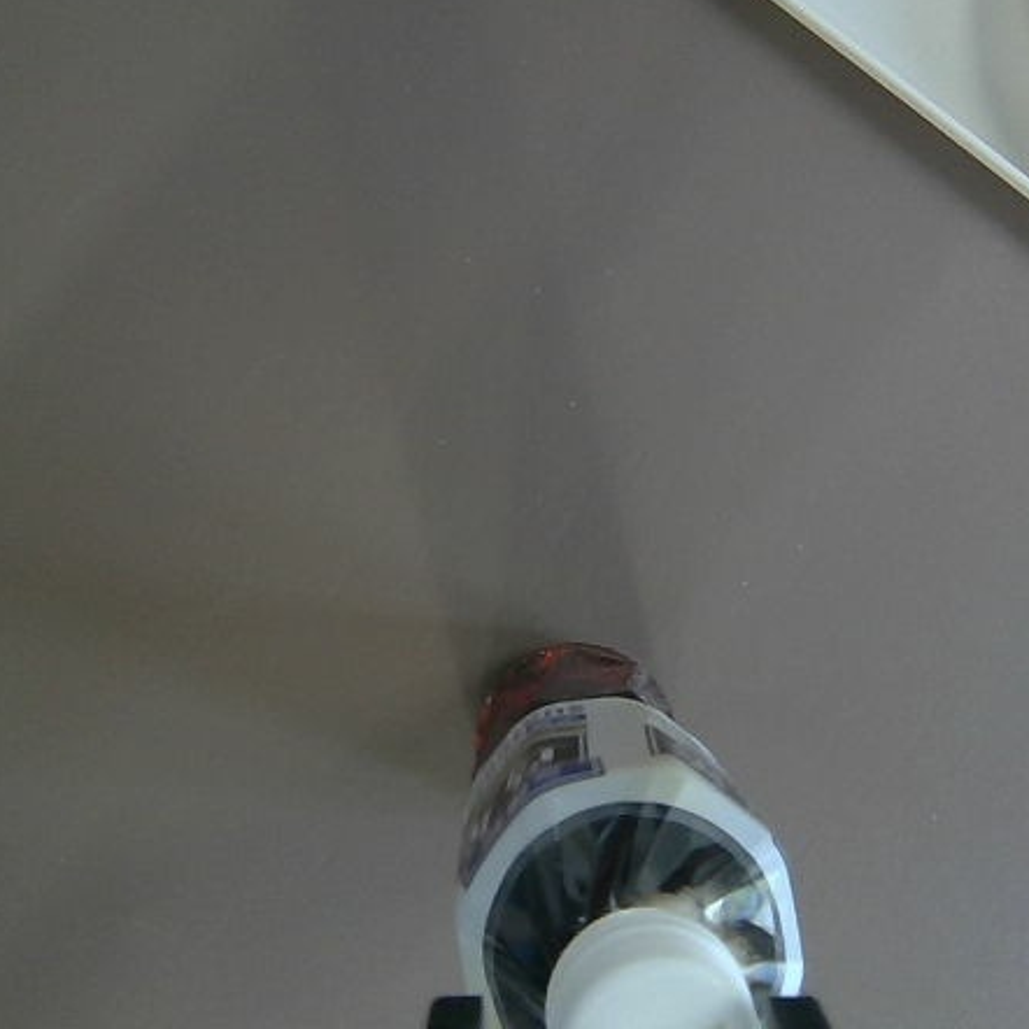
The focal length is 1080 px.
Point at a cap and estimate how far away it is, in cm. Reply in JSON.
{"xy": [646, 969], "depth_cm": 17.3}
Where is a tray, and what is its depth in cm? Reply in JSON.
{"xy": [941, 3], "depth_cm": 37.2}
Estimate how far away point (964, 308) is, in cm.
37.1
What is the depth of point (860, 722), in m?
0.37
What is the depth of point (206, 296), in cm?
35.8
